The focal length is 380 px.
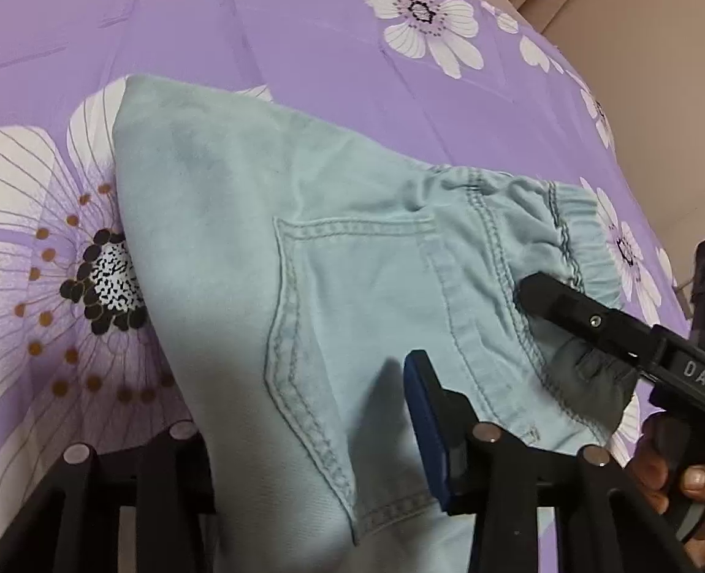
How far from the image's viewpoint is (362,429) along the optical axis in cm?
11.7

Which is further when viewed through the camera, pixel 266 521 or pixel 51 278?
pixel 51 278

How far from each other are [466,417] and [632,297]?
42.3cm

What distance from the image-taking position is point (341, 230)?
0.141 metres

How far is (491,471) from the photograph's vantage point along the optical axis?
0.069m

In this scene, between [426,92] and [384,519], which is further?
[426,92]

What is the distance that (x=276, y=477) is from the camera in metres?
0.081

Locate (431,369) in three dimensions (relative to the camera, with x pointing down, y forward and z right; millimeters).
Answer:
(26, 112, 24)

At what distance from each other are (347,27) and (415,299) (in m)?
0.313

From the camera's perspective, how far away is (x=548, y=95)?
20.85 inches

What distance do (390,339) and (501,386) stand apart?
0.172 feet

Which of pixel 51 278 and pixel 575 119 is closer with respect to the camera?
pixel 51 278

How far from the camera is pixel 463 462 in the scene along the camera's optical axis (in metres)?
0.076

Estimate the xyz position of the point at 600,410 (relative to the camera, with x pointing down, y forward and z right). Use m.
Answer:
(0.058, 0.136, 0.111)

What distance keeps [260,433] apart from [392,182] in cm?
12.1

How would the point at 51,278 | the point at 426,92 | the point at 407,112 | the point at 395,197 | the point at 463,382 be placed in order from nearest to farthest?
the point at 51,278 → the point at 463,382 → the point at 395,197 → the point at 407,112 → the point at 426,92

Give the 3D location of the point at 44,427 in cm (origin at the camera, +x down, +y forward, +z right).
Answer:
(4.6, 8.1, -9.5)

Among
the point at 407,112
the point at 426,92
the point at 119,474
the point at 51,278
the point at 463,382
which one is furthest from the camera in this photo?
the point at 426,92

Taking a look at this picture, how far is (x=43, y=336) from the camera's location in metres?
0.094

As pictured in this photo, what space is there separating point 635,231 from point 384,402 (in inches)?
25.78

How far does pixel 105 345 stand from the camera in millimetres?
105

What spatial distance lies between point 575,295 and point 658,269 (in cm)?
59.6

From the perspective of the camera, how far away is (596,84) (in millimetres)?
1083
